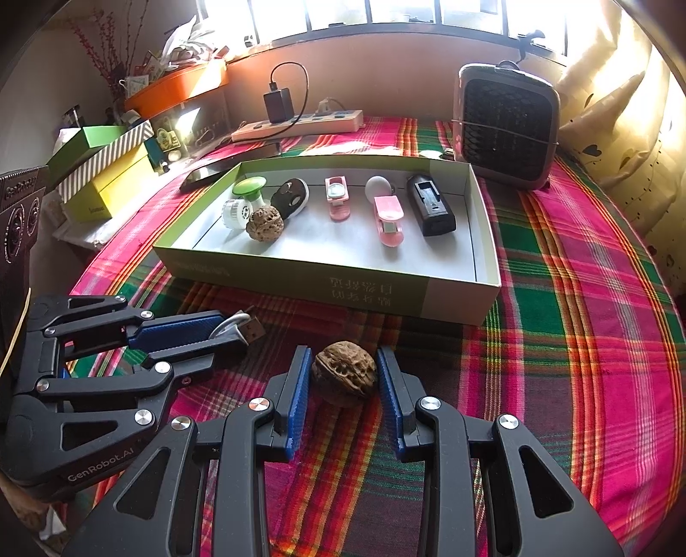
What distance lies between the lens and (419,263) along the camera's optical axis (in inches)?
6.80

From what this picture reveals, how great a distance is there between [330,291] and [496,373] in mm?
103

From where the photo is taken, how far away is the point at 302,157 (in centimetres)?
23.6

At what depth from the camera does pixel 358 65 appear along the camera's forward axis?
15.94 inches

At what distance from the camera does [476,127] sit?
0.205 meters

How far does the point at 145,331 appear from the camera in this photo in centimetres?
10.6

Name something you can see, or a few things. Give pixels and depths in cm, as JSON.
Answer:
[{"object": "brown walnut", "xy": [344, 373], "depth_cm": 10.4}]

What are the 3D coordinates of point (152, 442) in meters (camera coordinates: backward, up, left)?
(-0.052, -0.045, 0.055)

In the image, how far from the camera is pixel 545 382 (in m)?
0.107

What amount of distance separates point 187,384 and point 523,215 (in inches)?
11.23

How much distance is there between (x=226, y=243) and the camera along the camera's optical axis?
0.701 feet

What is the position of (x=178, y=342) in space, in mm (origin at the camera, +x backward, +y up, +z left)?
(-122, -30, 89)

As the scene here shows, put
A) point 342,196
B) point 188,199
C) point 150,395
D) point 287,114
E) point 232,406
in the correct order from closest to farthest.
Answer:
point 150,395 < point 232,406 < point 342,196 < point 188,199 < point 287,114

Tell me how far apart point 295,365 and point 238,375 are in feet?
0.186

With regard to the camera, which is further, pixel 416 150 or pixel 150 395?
pixel 416 150

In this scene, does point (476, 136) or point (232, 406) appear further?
point (476, 136)

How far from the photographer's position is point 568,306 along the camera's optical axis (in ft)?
0.438

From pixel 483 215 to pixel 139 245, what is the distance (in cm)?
35.7
